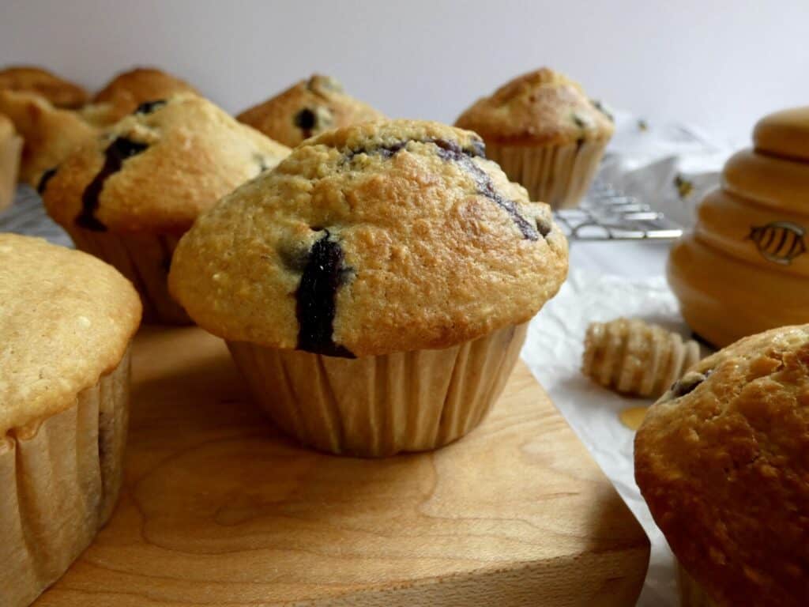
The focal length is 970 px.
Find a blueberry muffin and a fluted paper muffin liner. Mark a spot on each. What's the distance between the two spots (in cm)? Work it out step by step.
Blueberry muffin: at (374, 285), depth ≈ 18.9 cm
Fluted paper muffin liner: at (381, 394), depth ≈ 20.6 cm
Offset in the image plane ≈ 2.3 cm
Depth offset = 20.6 − 18.9 = 1.7 cm
Distance = √(offset in the image plane² + depth offset²) = √(2.3² + 1.7²) = 2.9 cm
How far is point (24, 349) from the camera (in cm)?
17.0
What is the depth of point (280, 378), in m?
0.206
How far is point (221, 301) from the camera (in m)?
0.197
